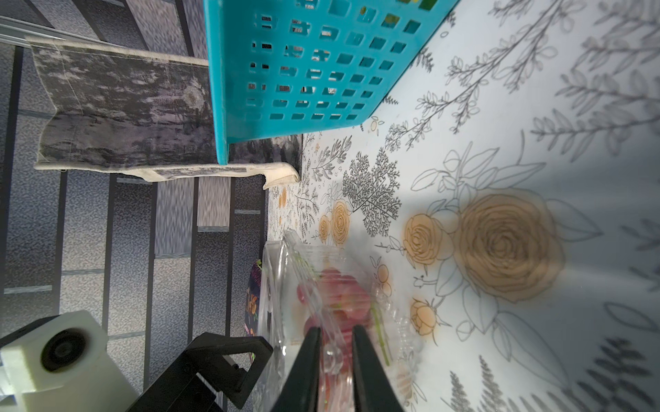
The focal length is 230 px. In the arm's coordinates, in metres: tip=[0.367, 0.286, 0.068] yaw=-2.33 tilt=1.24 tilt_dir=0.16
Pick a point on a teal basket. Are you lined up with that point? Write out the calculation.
Teal basket: at (308, 62)
Spot straight below the gripper: (437, 322)
Offset right in the picture ≈ -0.005 m
Offset up in the picture ≈ 0.118 m
Picture right, in the arm's axes = (cos(yaw), sin(yaw)) = (cos(-2.33), sin(-2.33)) = (-0.688, -0.725)
Picture up, in the arm's axes = (-sin(yaw), cos(yaw)) = (0.725, -0.688)
Move = offset right · picture right + offset up · picture up = -0.005 · (-0.688, -0.725) + 0.118 · (0.725, -0.688) = (0.089, -0.078) m
Goal = tip + move = (0.367, 0.286) + (0.089, -0.078) = (0.456, 0.208) m
Distance to move = √(0.089² + (-0.078)²) = 0.118 m
Lined up (within 0.02 m)? 0.118 ≥ 0.02, so no
